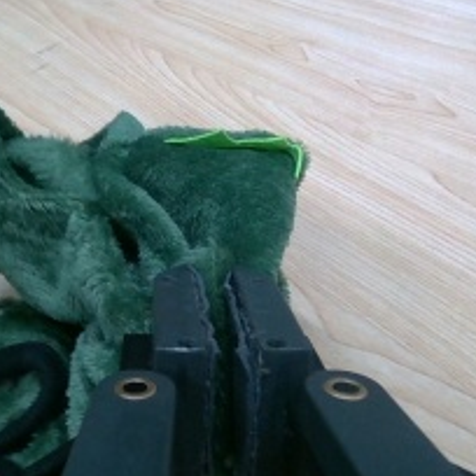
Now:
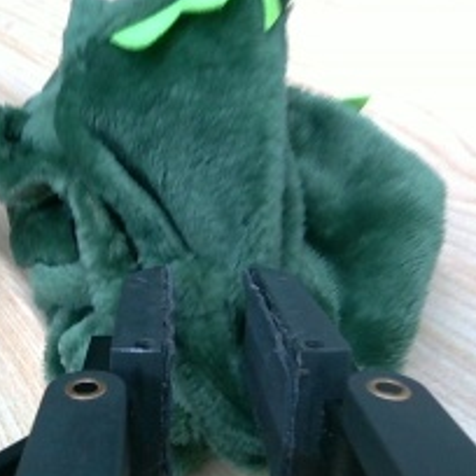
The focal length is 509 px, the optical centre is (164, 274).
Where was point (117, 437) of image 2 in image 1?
on the gripper
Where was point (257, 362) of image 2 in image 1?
on the gripper
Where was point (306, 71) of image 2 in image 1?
hidden
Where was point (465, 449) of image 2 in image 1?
on the gripper
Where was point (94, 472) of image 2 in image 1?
on the gripper
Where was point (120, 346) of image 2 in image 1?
on the gripper
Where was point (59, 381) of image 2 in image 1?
on the gripper
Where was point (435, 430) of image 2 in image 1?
on the gripper
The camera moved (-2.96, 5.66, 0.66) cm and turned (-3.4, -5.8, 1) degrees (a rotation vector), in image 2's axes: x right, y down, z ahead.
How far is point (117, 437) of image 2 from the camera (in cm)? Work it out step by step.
Same point in image 1: it moves with the camera, so can't triangulate
Depth by eye ≈ 5.9 cm
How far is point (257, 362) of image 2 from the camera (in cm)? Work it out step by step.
Same point in image 1: it moves with the camera, so can't triangulate
Depth by eye ≈ 8.7 cm
